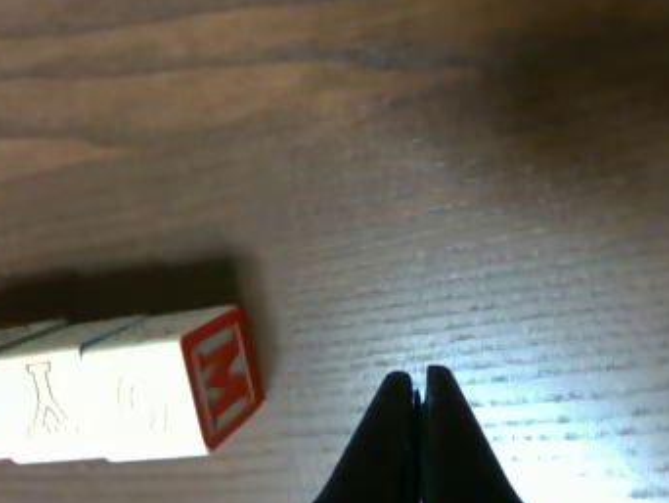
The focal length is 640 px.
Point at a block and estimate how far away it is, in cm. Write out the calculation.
Pixel: (175, 380)
Opposite edges: (90, 402), (255, 371)
Span in the image = √((255 - 90)² + (402 - 371)²) = 168 px
Actual span ≈ 4.1 cm
Distance = focal length · actual span / span in the image = 640 · 4.1 / 168 = 15.6 cm
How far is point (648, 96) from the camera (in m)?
0.144
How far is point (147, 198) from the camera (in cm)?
18.1
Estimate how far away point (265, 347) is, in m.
0.176
